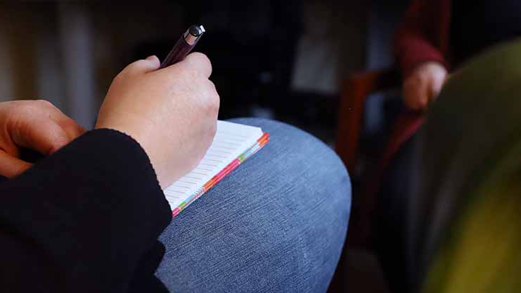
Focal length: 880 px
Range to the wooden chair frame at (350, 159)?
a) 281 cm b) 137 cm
b
